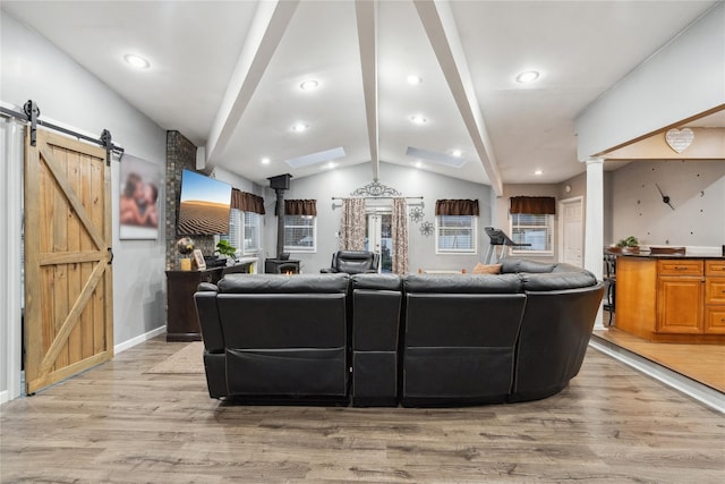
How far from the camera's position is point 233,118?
3.65 m

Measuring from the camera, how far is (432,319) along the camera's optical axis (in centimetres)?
235

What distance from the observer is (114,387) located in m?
2.81

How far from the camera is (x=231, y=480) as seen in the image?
173cm

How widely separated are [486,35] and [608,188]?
470cm

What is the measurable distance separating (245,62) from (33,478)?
2.93 m

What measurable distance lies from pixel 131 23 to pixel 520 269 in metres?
4.27

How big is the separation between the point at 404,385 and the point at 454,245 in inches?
239

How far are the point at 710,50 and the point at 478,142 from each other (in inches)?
89.7

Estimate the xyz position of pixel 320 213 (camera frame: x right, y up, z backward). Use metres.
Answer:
(-0.98, 0.66, -8.36)

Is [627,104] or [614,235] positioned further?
[614,235]

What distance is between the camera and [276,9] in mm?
2246

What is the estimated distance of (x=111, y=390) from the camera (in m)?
2.75

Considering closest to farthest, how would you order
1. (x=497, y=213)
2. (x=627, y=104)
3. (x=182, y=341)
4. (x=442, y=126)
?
(x=627, y=104) → (x=182, y=341) → (x=442, y=126) → (x=497, y=213)

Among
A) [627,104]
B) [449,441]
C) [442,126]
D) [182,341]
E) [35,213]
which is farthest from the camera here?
[442,126]

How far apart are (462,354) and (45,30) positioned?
3.79 meters

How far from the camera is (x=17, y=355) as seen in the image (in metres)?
2.59

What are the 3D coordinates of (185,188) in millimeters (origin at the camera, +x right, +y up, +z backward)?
(-2242, 673, -4566)

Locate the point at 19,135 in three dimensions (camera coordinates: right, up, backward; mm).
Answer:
(-2463, 765, -2596)

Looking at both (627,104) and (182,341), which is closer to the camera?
(627,104)

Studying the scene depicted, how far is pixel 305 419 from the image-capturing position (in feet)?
7.55

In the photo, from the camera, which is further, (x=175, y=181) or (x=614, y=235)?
(x=614, y=235)

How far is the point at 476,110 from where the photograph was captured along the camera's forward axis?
3.95 m
